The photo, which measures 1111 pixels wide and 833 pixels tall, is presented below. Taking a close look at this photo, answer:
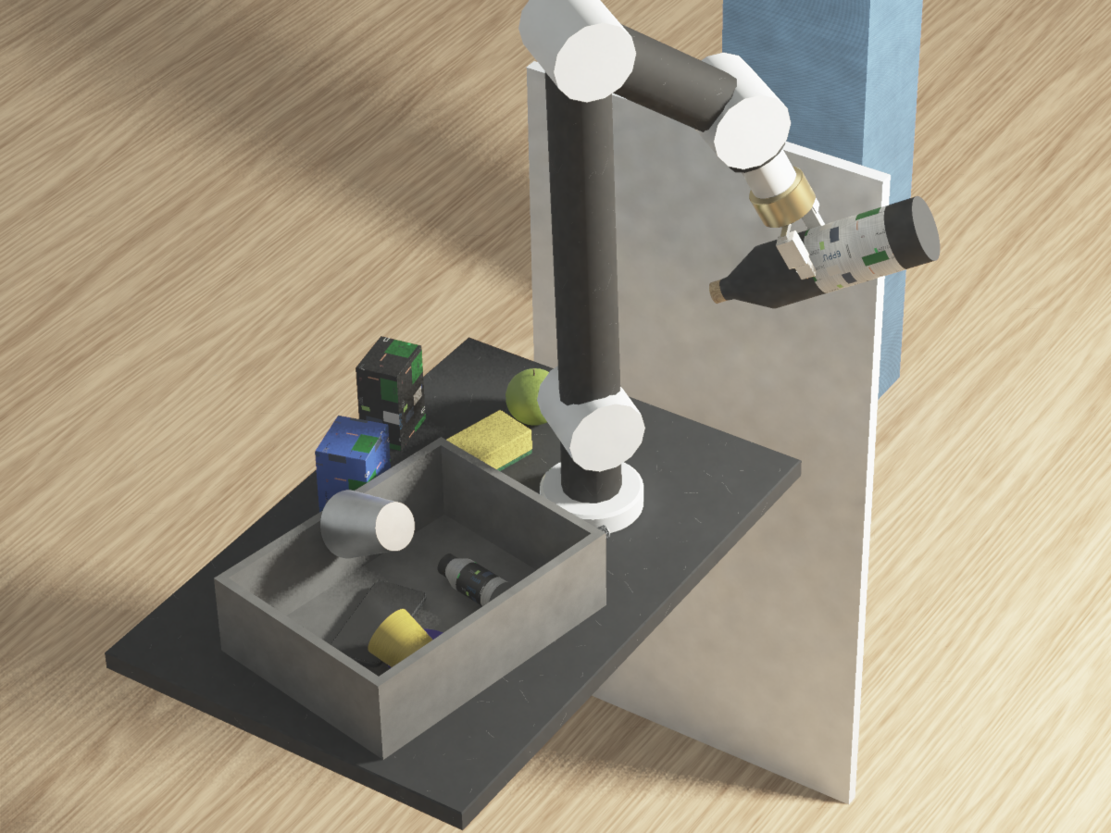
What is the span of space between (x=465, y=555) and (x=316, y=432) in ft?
5.220

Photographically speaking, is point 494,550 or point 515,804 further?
point 515,804

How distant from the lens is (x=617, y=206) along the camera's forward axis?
449.9 cm

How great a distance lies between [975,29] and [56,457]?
2358 millimetres

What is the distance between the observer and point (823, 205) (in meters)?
4.279

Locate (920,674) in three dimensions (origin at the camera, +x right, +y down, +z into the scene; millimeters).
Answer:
(600, 424, 5132)

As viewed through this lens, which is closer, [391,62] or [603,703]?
[603,703]

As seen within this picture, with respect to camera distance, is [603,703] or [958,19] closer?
[603,703]

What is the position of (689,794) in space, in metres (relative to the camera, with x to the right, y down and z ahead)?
(0.211, 0.595, 4.913)

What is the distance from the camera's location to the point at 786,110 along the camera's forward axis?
3.958 metres

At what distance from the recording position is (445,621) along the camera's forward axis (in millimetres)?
4030

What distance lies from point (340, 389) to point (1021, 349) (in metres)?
1.278

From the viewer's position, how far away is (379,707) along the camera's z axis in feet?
12.390

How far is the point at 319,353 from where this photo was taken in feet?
19.315

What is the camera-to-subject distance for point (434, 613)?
404.3cm

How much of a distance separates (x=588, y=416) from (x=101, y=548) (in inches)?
63.93

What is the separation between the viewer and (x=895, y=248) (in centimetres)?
404.0
